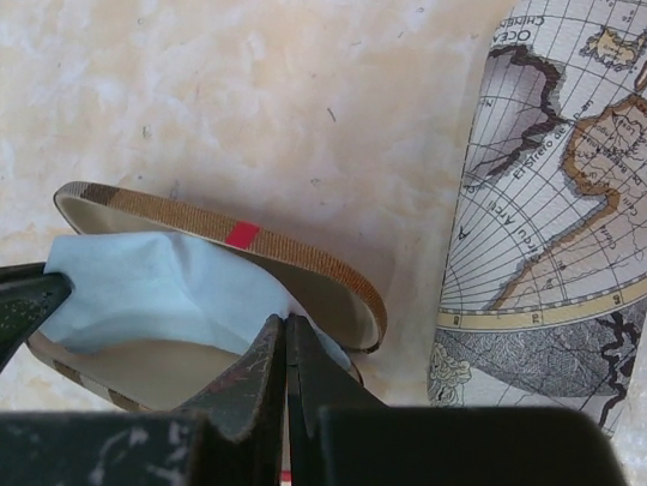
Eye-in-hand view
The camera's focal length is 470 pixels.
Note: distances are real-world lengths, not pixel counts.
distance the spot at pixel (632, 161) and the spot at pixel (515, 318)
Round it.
Estimated: 6 cm.
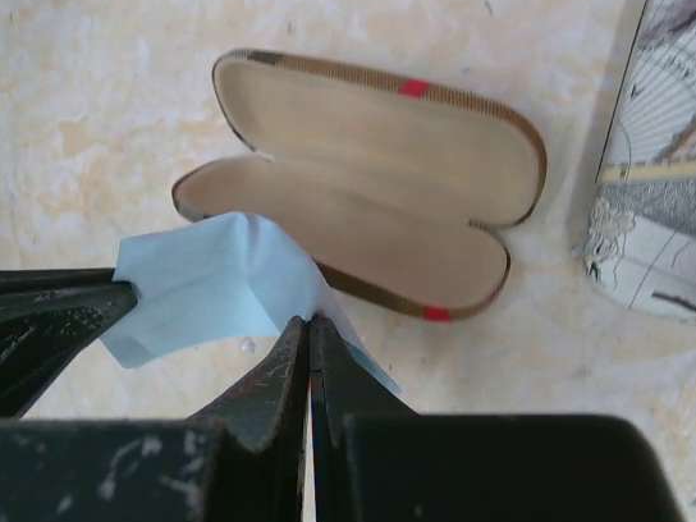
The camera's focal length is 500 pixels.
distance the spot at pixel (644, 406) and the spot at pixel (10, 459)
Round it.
Estimated: 22 cm.
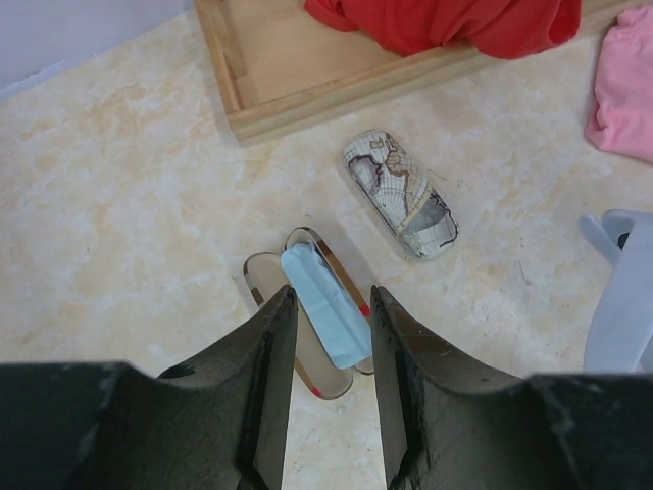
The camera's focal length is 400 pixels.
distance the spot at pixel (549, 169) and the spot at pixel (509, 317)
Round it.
Estimated: 17 cm.
